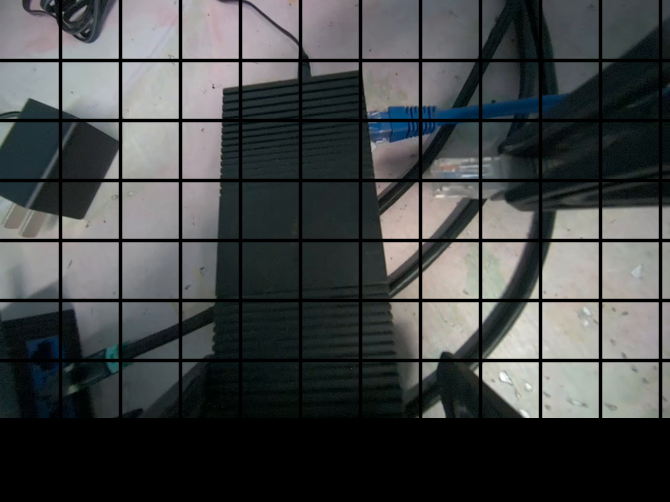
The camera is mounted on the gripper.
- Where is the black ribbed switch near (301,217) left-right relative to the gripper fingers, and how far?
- 9mm to the left
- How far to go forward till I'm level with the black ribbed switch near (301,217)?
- About 24mm
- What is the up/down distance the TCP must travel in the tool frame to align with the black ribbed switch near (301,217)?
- 49mm up
